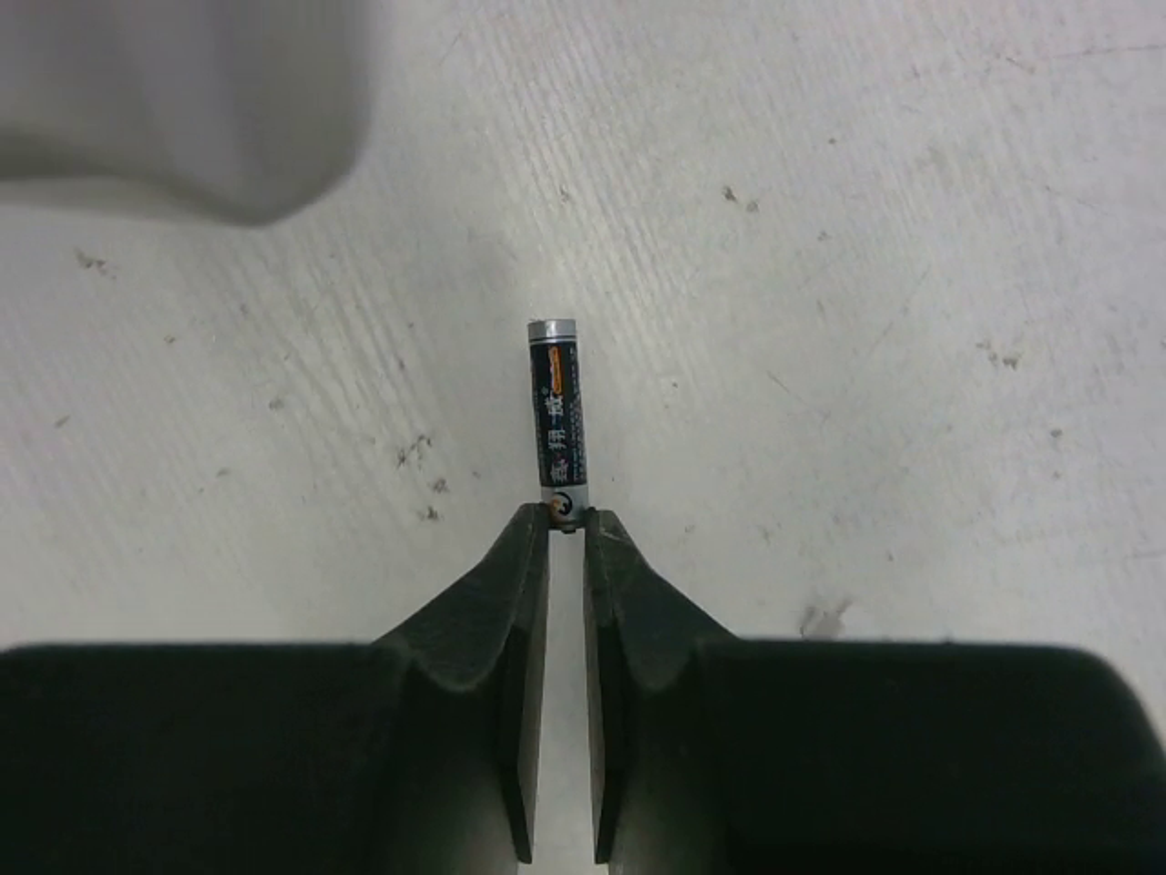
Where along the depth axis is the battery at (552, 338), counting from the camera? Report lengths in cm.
Roughly 14.7 cm.
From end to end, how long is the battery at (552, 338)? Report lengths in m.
Roughly 0.044 m.
